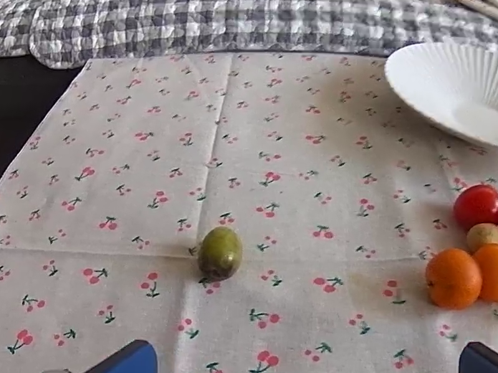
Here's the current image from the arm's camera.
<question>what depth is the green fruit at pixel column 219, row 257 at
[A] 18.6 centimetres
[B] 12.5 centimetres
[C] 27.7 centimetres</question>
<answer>C</answer>
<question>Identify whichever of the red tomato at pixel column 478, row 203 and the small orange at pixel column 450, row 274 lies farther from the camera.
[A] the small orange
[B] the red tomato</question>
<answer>B</answer>
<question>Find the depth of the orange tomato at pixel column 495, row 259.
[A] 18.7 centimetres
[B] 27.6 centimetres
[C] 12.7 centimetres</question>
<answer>B</answer>
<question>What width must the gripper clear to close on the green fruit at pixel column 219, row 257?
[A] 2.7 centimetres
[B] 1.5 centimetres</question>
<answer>A</answer>
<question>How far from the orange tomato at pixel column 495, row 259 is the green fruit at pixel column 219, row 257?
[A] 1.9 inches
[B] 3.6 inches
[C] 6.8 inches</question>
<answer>C</answer>
